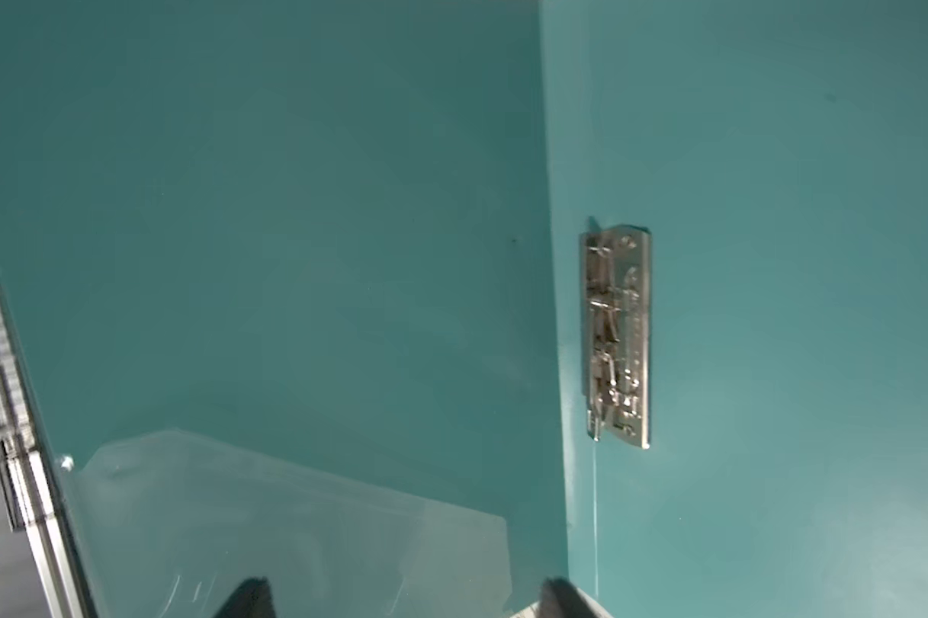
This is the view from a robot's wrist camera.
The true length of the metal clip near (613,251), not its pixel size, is 9.7 cm.
